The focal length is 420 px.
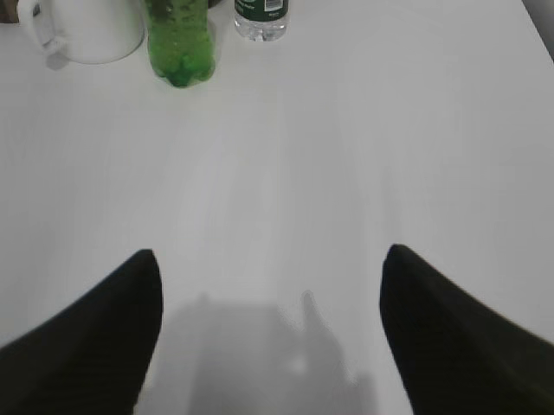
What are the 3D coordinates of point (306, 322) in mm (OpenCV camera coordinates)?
(16, 76, 246)

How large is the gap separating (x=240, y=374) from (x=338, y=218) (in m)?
0.117

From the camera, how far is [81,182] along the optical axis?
0.293 metres

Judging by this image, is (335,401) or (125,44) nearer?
(335,401)

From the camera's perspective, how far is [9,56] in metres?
0.363

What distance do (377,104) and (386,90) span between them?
0.020 m

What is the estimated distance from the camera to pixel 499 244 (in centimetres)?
28.1

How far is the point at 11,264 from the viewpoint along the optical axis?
256mm

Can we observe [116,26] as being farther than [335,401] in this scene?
Yes

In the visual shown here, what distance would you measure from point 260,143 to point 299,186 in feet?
0.159

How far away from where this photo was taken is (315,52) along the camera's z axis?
0.389 m

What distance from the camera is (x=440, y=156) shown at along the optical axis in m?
0.323

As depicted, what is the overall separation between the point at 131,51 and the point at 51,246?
188mm

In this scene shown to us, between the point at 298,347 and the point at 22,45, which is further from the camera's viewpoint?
the point at 22,45

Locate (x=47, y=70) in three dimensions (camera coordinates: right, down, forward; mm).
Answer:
(-192, -101, 355)

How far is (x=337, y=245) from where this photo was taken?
0.903 feet

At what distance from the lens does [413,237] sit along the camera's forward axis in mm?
282

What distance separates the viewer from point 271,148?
320mm

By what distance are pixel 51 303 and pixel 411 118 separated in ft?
0.938

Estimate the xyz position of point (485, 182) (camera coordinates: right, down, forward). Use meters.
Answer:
(0.149, -0.006, 0.310)

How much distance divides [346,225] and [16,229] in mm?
211
